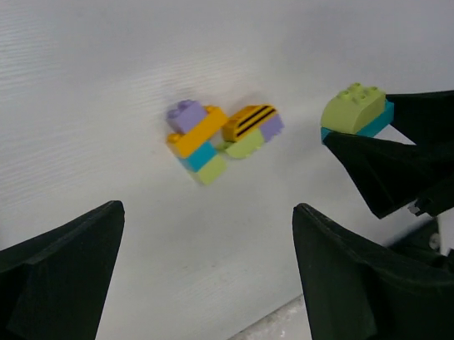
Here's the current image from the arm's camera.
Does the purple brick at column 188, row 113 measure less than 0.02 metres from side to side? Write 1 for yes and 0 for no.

0

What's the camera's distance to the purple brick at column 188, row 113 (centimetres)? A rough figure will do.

Estimated at 32 centimetres.

